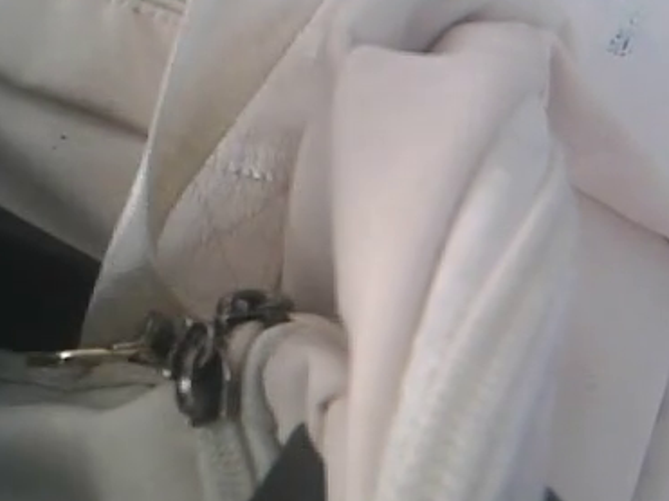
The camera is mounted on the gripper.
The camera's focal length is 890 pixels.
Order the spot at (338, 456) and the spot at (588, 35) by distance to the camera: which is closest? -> the spot at (338, 456)
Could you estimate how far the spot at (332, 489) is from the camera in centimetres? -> 9.7 centimetres
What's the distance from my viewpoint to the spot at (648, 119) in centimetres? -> 28.3 centimetres
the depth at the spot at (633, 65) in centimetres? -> 28.9 centimetres
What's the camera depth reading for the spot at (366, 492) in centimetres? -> 9.6 centimetres
